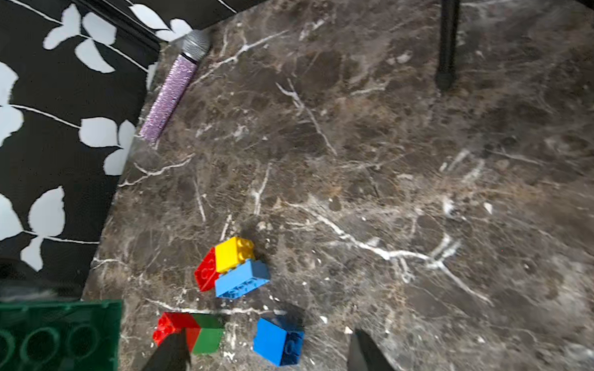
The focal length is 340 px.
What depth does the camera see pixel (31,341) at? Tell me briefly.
Maybe 0.097 m.
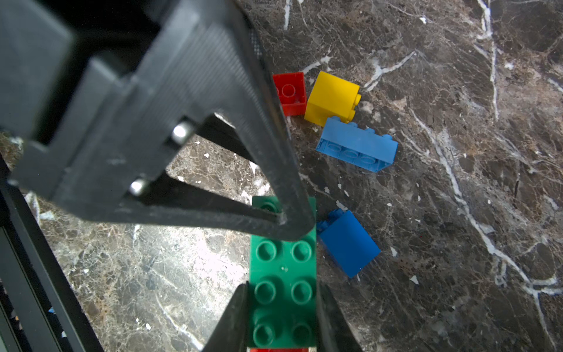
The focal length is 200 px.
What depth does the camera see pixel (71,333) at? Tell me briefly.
Maybe 0.179 m.
